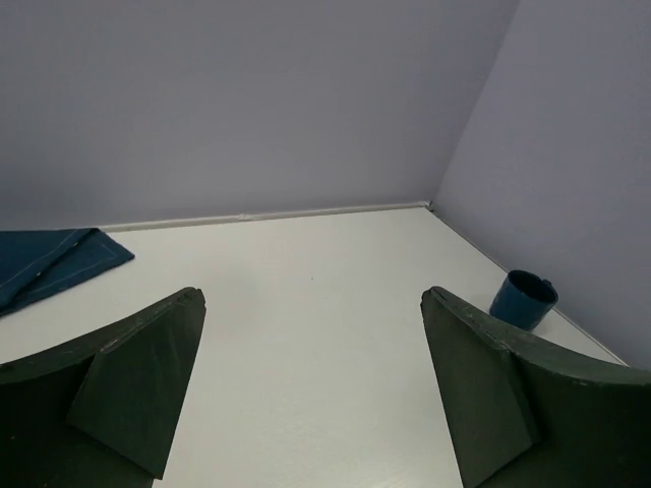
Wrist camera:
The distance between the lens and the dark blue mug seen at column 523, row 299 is 65.6 cm.
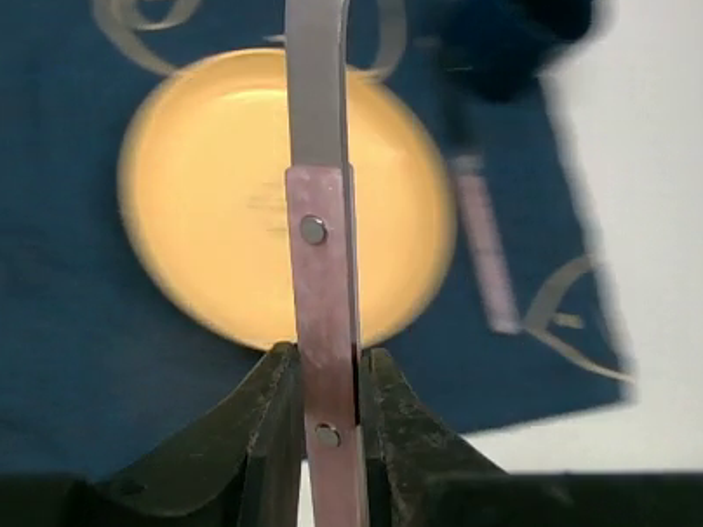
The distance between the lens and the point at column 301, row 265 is 13.3 cm.
